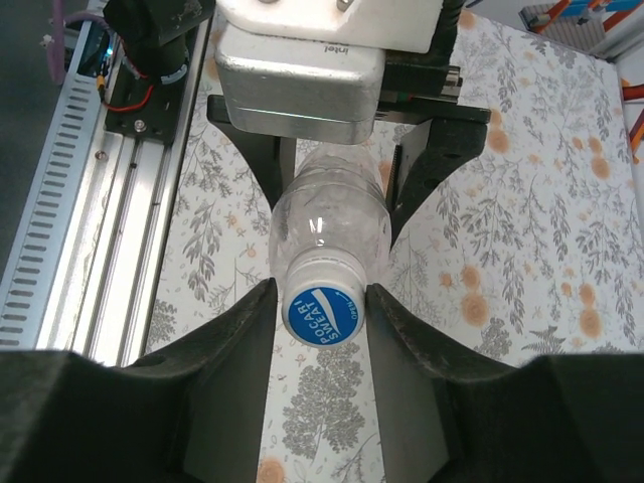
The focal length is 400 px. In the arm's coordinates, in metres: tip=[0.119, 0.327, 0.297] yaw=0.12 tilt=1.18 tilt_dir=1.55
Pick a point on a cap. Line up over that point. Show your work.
Cap: at (323, 307)
Spot straight below the gripper: (319, 290)
Offset right in the picture ≈ -0.002 m
Offset up in the picture ≈ -0.007 m
Picture right, in the arm's axes = (cos(yaw), sin(yaw)) = (cos(0.12), sin(0.12)) = (0.993, 0.120)
Picture up, in the arm's axes = (-sin(yaw), cos(yaw)) = (-0.120, 0.993)
Move = offset right × picture right + offset up × picture up = -0.002 × (0.993, 0.120) + (-0.007) × (-0.120, 0.993) = (-0.001, -0.007) m
Target = tip + move = (0.119, 0.327) + (-0.001, -0.007) = (0.118, 0.320) m
Distance to move = √((-0.001)² + (-0.007)²) = 0.007 m
Already lined up (within 0.02 m)? 0.007 < 0.02, so yes
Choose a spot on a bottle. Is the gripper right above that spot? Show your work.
Bottle: at (329, 242)
Spot straight below the gripper: (319, 290)
Offset right in the picture ≈ 0.007 m
Offset up in the picture ≈ 0.022 m
Picture right, in the arm's axes = (cos(yaw), sin(yaw)) = (cos(0.12), sin(0.12)) = (0.993, 0.120)
Picture up, in the arm's axes = (-sin(yaw), cos(yaw)) = (-0.120, 0.993)
Move = offset right × picture right + offset up × picture up = 0.007 × (0.993, 0.120) + 0.022 × (-0.120, 0.993) = (0.004, 0.023) m
Target = tip + move = (0.119, 0.327) + (0.004, 0.023) = (0.123, 0.350) m
Distance to move = √(0.004² + 0.023²) = 0.023 m
Lined up (within 0.02 m)? 0.023 ≥ 0.02, so no
